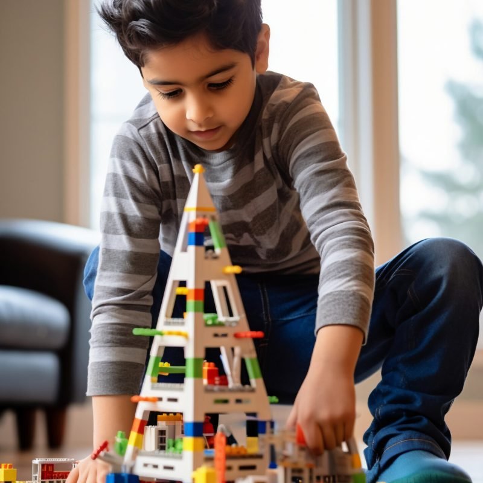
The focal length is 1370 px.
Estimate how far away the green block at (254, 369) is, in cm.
130.3
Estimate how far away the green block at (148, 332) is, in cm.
129.1
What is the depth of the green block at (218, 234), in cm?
131.3
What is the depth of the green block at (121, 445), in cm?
134.7
